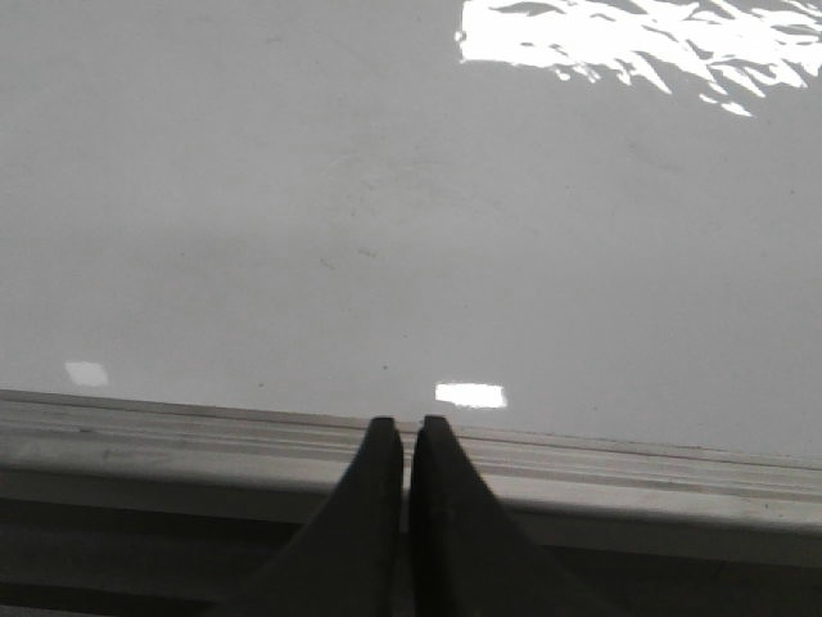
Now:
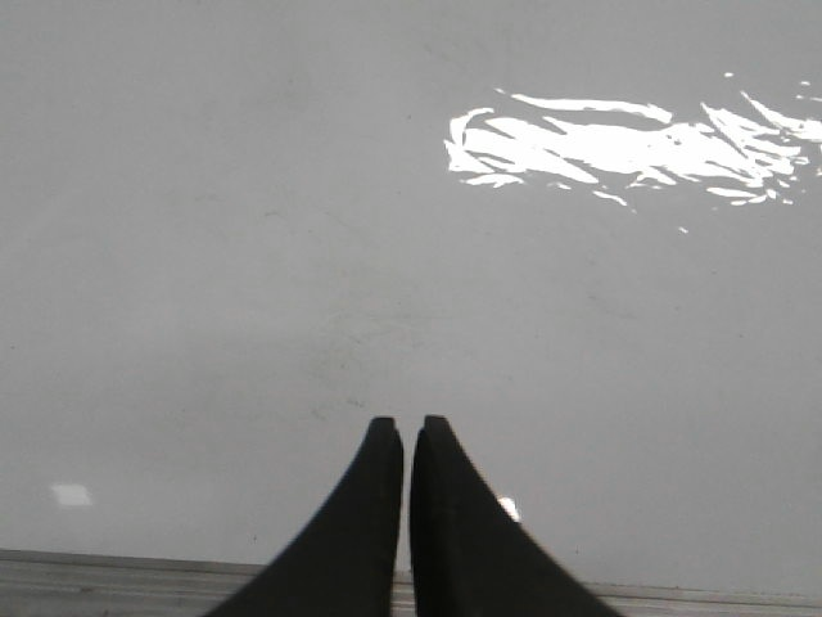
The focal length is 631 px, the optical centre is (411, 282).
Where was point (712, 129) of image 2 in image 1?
out of view
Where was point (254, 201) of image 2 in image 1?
[256, 25]
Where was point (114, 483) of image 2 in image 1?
[112, 326]
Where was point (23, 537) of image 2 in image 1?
[18, 378]
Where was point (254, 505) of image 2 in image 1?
[260, 353]
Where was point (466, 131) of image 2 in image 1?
out of view
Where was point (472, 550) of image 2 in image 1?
on the gripper
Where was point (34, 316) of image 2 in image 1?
[17, 148]
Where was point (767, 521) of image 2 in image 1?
[799, 384]
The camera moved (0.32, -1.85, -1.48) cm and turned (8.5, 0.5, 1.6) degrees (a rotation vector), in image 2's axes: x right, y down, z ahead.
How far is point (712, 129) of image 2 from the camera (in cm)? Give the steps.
In image 1: out of view, so can't triangulate
Depth by eye: about 22.0 cm
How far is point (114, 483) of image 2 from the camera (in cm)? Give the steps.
In image 1: (112, 326)
Lens distortion: small
With the camera's turn undone = (112, 326) rotated by (-8.5, -0.5, -1.6) degrees = (101, 431)
Disparity in y = 431 - 483 = -52 px
Pixels from centre = 431 - 282 = 149 px
Depth = (focal length * move down - pixels from centre * move ahead) / disparity = (631 * (-1.85) - 149 * (-1.48)) / (-52) = (-1167.35 - (-220.52)) / (-52) = -946.83 / (-52) = 18.2 cm
